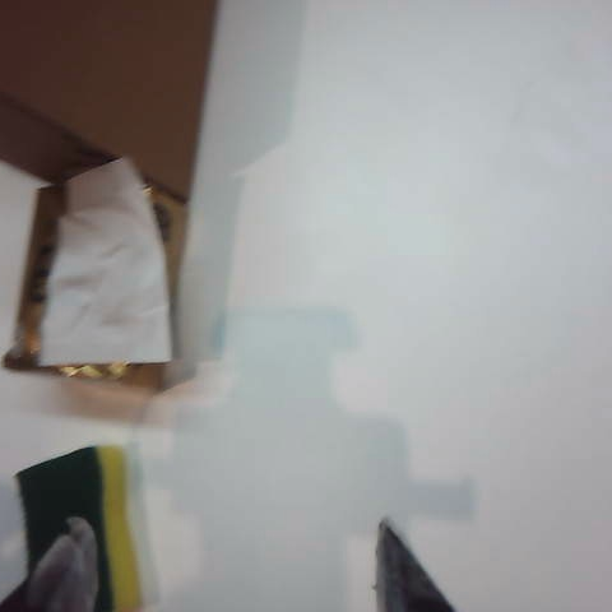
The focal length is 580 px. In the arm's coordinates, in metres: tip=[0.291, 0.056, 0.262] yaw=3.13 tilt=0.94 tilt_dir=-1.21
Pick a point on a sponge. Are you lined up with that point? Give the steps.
Sponge: at (83, 483)
Spot straight below the gripper: (483, 504)
Error right in the picture ≈ -0.247 m
Error up in the picture ≈ 0.005 m
Picture right, in the arm's axes = (cos(yaw), sin(yaw)) = (cos(3.13), sin(3.13)) = (-1.000, 0.012)
Picture up, in the arm's axes = (-sin(yaw), cos(yaw)) = (-0.012, -1.000)
Move = error right · picture right + error up · picture up = -0.247 · (-1.000, 0.012) + 0.005 · (-0.012, -1.000) = (0.247, -0.008) m
Goal = tip + move = (0.291, 0.056) + (0.247, -0.008) = (0.538, 0.048) m
Length of the move = √(0.247² + (-0.008)²) = 0.247 m
Lined up (within 0.02 m)? 0.247 ≥ 0.02, so no
